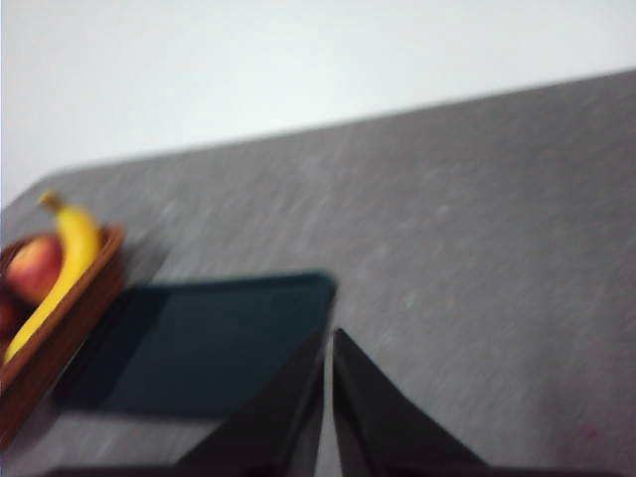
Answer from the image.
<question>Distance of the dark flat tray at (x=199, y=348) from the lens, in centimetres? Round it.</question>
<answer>43 cm</answer>
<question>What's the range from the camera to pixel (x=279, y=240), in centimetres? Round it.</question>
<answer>53 cm</answer>
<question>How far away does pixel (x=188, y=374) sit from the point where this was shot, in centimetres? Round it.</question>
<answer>41 cm</answer>
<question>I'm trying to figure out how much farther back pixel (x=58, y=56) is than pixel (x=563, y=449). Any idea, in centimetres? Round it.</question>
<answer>49 cm</answer>
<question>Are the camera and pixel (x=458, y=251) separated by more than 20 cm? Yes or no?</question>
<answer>Yes</answer>
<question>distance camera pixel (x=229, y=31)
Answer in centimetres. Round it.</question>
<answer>69 cm</answer>
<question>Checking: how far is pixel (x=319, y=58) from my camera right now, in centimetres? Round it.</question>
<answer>68 cm</answer>
